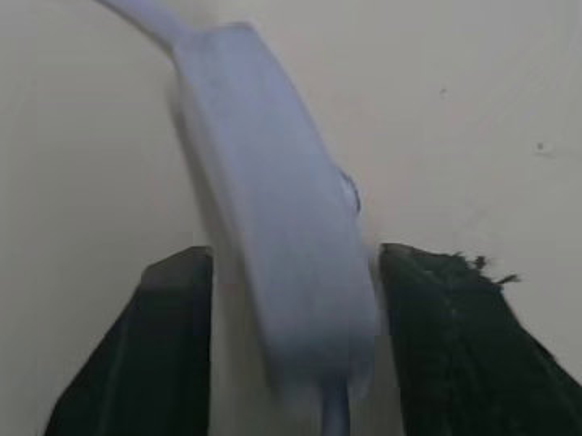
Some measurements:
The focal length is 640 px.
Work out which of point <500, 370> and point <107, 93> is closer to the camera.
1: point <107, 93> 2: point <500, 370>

2: point <500, 370>

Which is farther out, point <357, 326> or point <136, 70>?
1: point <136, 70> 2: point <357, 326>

1: point <136, 70>

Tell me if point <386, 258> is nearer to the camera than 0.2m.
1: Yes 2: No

1: Yes

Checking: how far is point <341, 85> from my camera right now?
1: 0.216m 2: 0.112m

2: 0.112m

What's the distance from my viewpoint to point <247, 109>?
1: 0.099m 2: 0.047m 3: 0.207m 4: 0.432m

1: 0.099m

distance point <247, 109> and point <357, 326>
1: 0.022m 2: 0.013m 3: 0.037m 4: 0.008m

3: 0.037m

